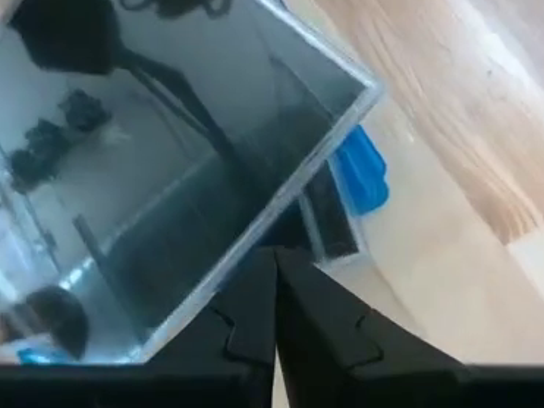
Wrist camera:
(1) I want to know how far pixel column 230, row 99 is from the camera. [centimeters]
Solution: ~15 cm
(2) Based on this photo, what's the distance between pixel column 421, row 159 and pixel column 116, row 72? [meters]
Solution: ~0.12 m
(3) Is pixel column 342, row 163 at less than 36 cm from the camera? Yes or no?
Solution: Yes
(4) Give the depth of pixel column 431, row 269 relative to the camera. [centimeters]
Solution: ~20 cm
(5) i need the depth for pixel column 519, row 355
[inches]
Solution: ~7 in
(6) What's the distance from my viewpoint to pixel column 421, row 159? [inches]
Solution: ~8 in
